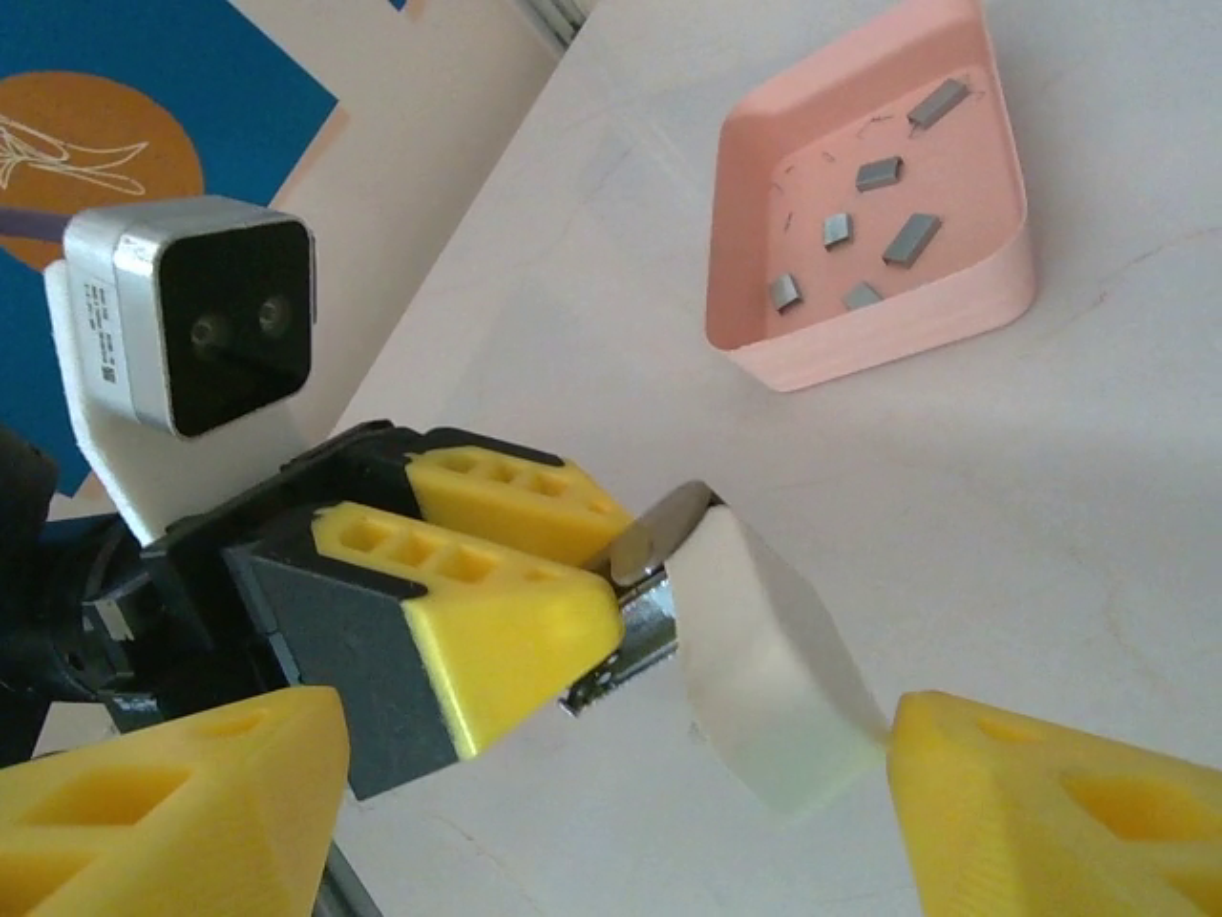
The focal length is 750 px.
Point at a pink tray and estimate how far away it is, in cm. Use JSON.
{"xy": [829, 115], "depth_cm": 39.9}
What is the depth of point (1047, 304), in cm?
27.9
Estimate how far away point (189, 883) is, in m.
0.06
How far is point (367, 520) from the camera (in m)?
0.15
